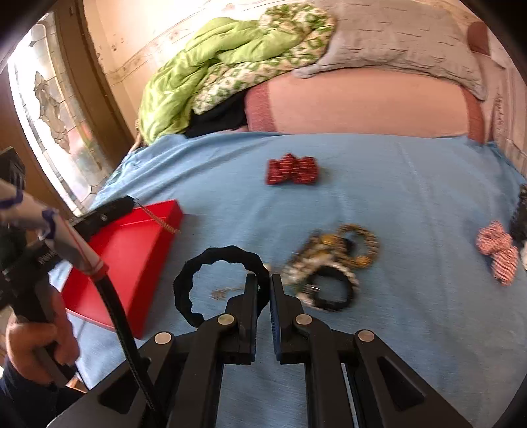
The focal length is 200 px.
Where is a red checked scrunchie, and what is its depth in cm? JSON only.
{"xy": [302, 170], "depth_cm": 31.4}
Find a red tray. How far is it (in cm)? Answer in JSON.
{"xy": [134, 246], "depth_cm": 31.5}
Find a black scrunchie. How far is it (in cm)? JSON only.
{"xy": [233, 254], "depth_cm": 12.0}
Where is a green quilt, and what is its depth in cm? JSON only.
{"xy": [229, 57], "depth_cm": 47.2}
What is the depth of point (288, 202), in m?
0.31
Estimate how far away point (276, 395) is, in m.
0.13
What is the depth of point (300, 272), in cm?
21.1
